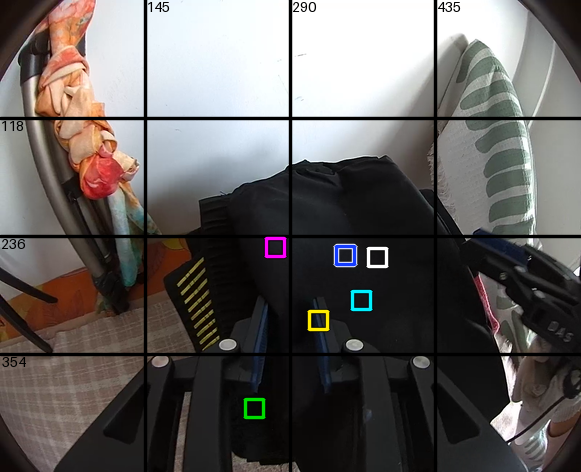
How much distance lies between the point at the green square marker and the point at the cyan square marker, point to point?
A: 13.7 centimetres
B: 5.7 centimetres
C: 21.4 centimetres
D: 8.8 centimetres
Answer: D
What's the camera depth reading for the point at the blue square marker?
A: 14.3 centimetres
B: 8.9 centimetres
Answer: A
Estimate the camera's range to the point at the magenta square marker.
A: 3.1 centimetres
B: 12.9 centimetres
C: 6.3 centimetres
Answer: B
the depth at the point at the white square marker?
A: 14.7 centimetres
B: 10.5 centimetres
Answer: A
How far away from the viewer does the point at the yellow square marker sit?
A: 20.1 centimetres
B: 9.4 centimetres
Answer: B
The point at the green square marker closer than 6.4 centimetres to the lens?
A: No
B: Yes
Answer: A
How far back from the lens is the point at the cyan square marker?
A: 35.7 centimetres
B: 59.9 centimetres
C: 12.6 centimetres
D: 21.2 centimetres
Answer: C
